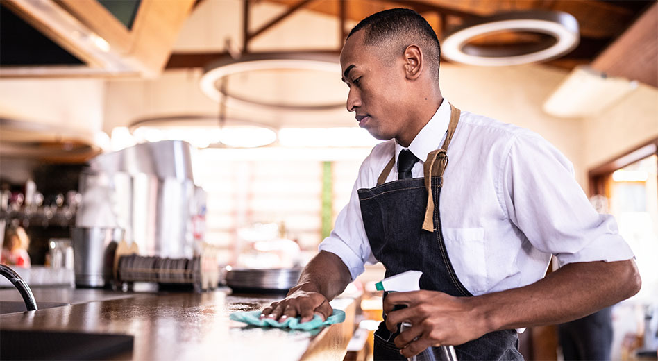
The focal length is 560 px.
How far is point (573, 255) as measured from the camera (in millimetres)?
1138

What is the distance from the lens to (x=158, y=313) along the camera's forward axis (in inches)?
50.8

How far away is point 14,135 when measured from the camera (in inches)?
316

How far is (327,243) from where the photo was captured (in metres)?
1.59

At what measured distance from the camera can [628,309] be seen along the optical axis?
523 centimetres

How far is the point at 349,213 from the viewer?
63.5 inches

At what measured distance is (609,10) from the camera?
6.03m

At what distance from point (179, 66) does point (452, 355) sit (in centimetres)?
789

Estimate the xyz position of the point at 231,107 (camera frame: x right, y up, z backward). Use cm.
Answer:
(-159, 119, -922)

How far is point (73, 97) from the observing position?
28.6 ft

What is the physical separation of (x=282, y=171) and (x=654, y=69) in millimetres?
5971

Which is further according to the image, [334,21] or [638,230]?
[334,21]

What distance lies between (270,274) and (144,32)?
1811mm

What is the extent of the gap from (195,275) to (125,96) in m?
8.22

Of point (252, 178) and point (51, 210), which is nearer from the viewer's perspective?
point (51, 210)

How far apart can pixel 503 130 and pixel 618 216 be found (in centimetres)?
695

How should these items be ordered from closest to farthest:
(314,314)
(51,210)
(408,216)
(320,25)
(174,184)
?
1. (314,314)
2. (408,216)
3. (174,184)
4. (51,210)
5. (320,25)

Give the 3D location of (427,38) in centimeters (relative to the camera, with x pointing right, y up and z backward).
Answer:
(25, 36, -145)

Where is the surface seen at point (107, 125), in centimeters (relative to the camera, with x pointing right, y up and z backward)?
(-375, 93, -955)

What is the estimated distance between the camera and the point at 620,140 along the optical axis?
689 centimetres

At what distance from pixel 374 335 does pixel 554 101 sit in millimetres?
6387

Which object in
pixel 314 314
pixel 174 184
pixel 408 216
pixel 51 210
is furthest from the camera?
pixel 51 210

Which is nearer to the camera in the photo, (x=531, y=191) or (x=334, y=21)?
(x=531, y=191)
